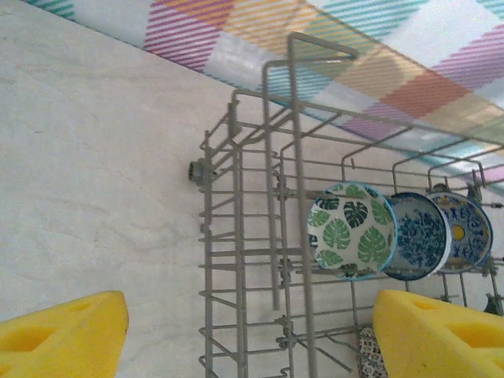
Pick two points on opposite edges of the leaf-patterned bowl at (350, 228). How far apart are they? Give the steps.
True span: about 12.6 cm
Edge pixels: (352, 182), (352, 278)
Span in pixels = 278 - 182 = 96 px
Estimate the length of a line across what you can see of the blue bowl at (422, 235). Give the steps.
True span: about 11.2 cm
Edge pixels: (415, 279), (420, 193)
Span in pixels = sqrt((420 - 415)^2 + (279 - 193)^2) = 86 px
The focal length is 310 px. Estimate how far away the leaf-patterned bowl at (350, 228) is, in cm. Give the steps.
Distance = focal length * true span / span in pixels = 310 * 12.6 / 96 = 40.7 cm
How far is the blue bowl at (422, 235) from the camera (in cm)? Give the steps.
Distance = focal length * true span / span in pixels = 310 * 11.2 / 86 = 40.4 cm
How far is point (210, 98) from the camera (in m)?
0.448
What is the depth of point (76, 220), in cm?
34.4
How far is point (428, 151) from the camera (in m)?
0.603
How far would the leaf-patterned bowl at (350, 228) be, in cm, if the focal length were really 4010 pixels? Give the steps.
Distance = focal length * true span / span in pixels = 4010 * 12.6 / 96 = 526.3 cm
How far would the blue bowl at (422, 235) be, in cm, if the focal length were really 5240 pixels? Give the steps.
Distance = focal length * true span / span in pixels = 5240 * 11.2 / 86 = 682.4 cm
